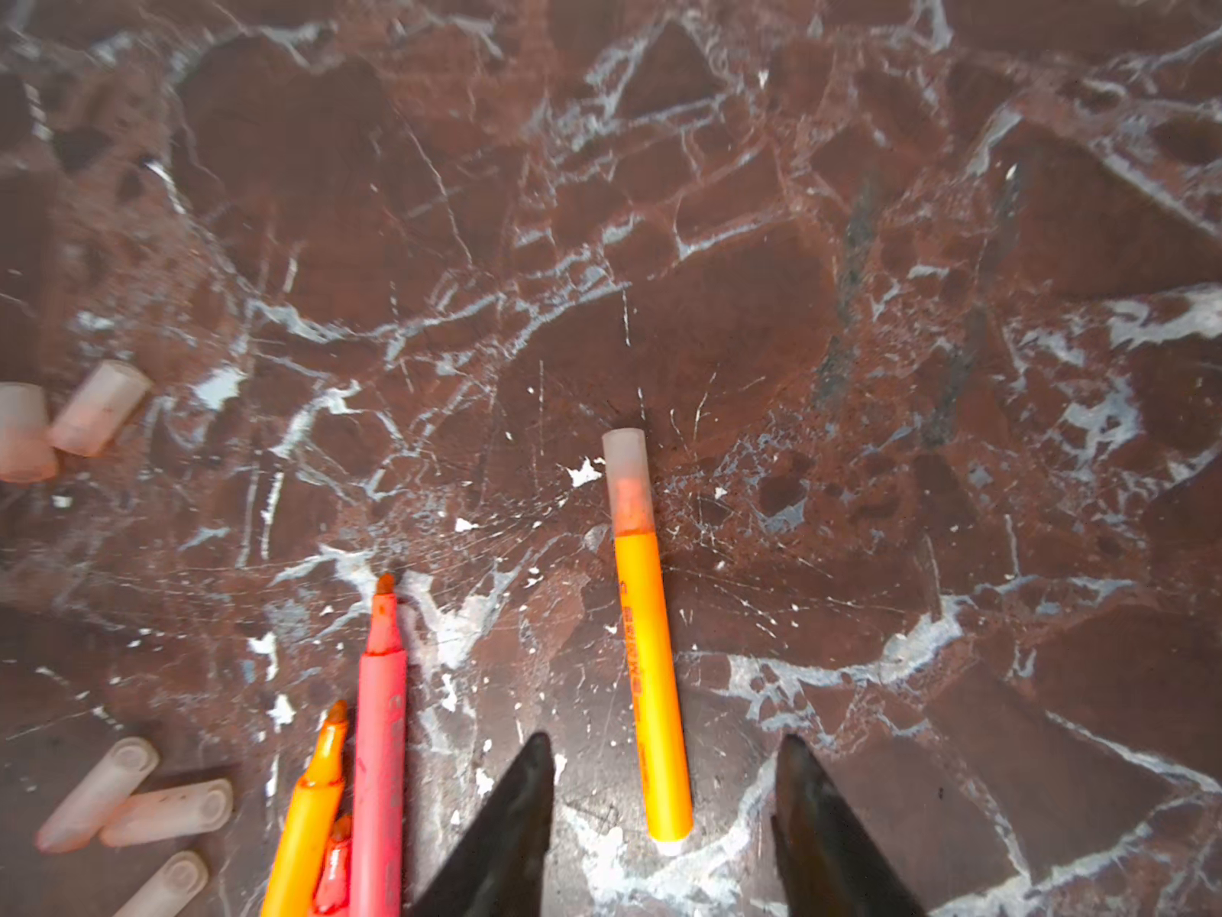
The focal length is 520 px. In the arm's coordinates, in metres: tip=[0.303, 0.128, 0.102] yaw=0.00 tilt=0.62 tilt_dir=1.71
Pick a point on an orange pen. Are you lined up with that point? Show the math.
Orange pen: pixel (652, 682)
Spot straight below the gripper: (677, 655)
Error right in the picture ≈ -0.008 m
Error up in the picture ≈ -0.007 m
Picture right, in the arm's axes = (cos(yaw), sin(yaw)) = (cos(0.00), sin(0.00)) = (1.000, 0.000)
Picture up, in the arm's axes = (-sin(yaw), cos(yaw)) = (0.000, 1.000)
Move = error right * picture right + error up * picture up = -0.008 * (1.000, 0.000) + (-0.007) * (0.000, 1.000) = (-0.008, -0.007) m
Goal = tip + move = (0.303, 0.128) + (-0.008, -0.007) = (0.295, 0.121) m
Distance to move = sqrt((-0.008)^2 + (-0.007)^2) = 0.011 m
Lined up (within 0.02 m)? 0.011 < 0.02, so yes
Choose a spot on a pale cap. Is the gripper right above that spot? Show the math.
Pale cap: pixel (625, 476)
Spot straight below the gripper: (677, 655)
Error right in the picture ≈ -0.018 m
Error up in the picture ≈ 0.058 m
Picture right, in the arm's axes = (cos(yaw), sin(yaw)) = (cos(0.00), sin(0.00)) = (1.000, 0.000)
Picture up, in the arm's axes = (-sin(yaw), cos(yaw)) = (0.000, 1.000)
Move = error right * picture right + error up * picture up = -0.018 * (1.000, 0.000) + 0.058 * (0.000, 1.000) = (-0.018, 0.058) m
Goal = tip + move = (0.303, 0.128) + (-0.018, 0.058) = (0.285, 0.186) m
Distance to move = sqrt((-0.018)^2 + 0.058^2) = 0.061 m
Lined up (within 0.02 m)? 0.061 >= 0.02, so no
